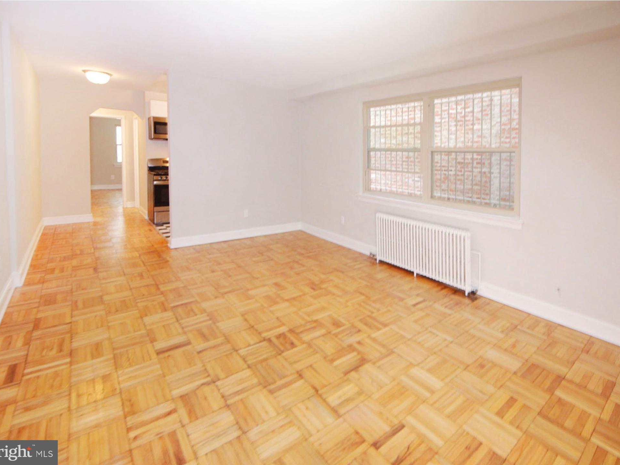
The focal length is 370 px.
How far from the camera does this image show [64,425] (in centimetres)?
177

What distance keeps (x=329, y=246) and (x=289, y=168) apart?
5.29 ft

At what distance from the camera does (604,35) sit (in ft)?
8.13

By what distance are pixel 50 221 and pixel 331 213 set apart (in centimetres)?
495

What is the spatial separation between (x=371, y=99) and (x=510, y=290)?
9.01 feet

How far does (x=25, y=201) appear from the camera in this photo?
4.37 m

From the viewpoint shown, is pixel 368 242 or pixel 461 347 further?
pixel 368 242

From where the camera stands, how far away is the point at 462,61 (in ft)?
10.6

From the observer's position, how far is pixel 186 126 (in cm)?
498

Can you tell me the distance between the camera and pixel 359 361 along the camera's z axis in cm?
236

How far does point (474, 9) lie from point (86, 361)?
11.5 feet

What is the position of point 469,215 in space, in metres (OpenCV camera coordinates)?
(1.54, -0.17, 3.52)

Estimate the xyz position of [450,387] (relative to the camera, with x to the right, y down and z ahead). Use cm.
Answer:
(81, 89, 210)

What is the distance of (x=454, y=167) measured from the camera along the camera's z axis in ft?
12.3

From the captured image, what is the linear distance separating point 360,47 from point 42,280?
3.96m

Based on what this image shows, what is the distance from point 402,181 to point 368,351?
248cm

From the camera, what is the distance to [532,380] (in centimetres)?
217

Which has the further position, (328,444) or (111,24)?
(111,24)

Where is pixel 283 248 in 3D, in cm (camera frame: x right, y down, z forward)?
(-37, 22, 512)

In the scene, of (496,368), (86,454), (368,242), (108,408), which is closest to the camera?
(86,454)

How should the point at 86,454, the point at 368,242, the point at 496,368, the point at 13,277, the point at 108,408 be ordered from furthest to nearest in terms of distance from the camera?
the point at 368,242 > the point at 13,277 > the point at 496,368 > the point at 108,408 > the point at 86,454

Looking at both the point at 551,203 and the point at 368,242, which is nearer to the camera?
the point at 551,203

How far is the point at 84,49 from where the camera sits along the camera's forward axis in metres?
3.97
